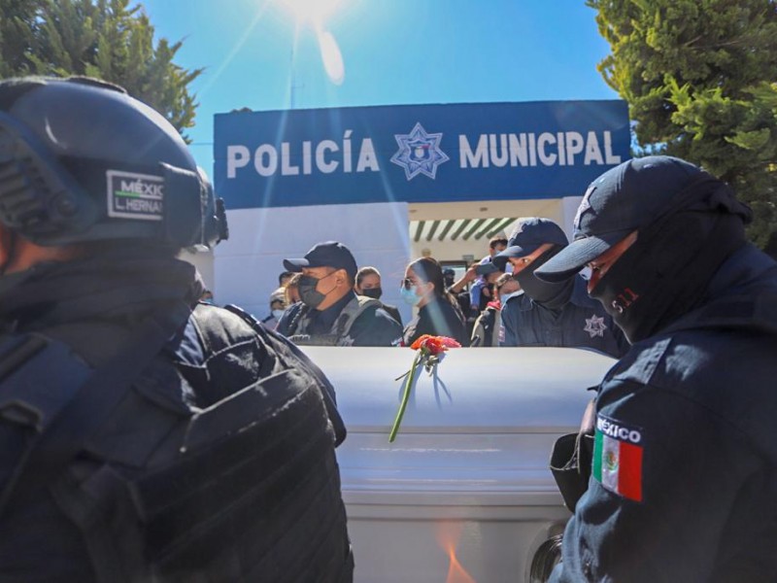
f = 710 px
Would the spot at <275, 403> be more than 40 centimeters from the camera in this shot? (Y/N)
Y

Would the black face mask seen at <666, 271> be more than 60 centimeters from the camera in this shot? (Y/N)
Y

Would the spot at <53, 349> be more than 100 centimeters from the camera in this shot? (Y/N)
N

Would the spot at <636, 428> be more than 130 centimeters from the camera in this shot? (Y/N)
N

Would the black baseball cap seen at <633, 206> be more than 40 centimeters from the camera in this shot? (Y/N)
Y

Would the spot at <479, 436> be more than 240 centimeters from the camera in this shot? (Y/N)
N

